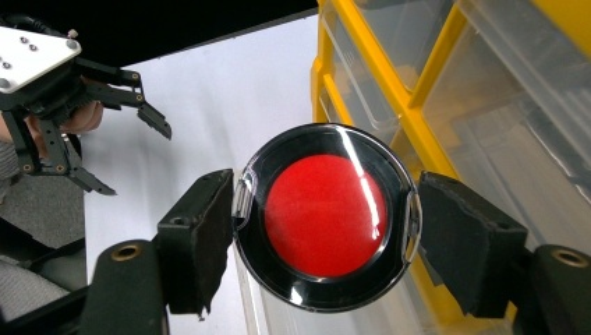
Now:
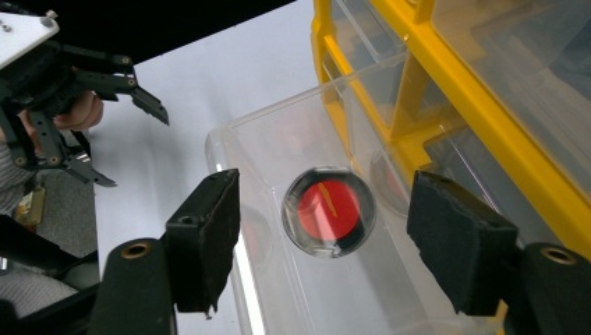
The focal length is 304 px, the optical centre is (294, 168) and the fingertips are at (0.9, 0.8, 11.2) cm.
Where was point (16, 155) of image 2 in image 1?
[23, 162]
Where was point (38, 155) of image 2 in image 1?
[43, 161]
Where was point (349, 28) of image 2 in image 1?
[344, 72]
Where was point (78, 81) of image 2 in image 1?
[88, 93]
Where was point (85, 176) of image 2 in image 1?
[88, 184]
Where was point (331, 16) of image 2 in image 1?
[332, 59]
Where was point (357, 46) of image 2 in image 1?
[351, 88]
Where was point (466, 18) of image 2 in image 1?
[448, 110]
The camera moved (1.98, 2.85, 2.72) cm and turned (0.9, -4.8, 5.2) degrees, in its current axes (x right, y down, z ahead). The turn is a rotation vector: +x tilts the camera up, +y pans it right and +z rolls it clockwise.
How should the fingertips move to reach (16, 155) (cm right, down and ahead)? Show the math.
Same point in image 1: (23, 162)
Lens distortion: small
Corrected for the turn = (23, 162) rotated by (-0.9, 4.8, -5.2) degrees = (66, 189)
Shift in x = 66 - 16 = 50 px
Pixels from centre = 66 - 294 = -228 px
Depth = (focal length * move right - pixels from centre * move ahead) / shift = (304 * 1.98 - (-228) * 2.72) / 50 = (601.92 - (-620.16)) / 50 = 1222.08 / 50 = 24.4 cm
Right of the camera: about -22.6 cm
Down from the camera: about -1.1 cm
From the fingertips = (right, down, depth) - fingertips = (-22.6, -1.1, 24.4) - (0.9, 0.8, 11.2) = (-23.5, -1.9, 13.2) cm
Between the fingers? no
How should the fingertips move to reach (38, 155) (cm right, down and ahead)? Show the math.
Same point in image 1: (43, 161)
Lens distortion: small
Corrected for the turn = (43, 161) rotated by (-0.9, 4.8, -5.2) degrees = (84, 186)
Shift in x = 84 - 38 = 46 px
Pixels from centre = 84 - 294 = -210 px
Depth = (focal length * move right - pixels from centre * move ahead) / shift = (304 * 1.98 - (-210) * 2.72) / 46 = (601.92 - (-571.2)) / 46 = 1173.12 / 46 = 25.5 cm
Right of the camera: about -21.8 cm
Down from the camera: about -1.1 cm
From the fingertips = (right, down, depth) - fingertips = (-21.8, -1.1, 25.5) - (0.9, 0.8, 11.2) = (-22.7, -1.9, 14.3) cm
Between the fingers? no
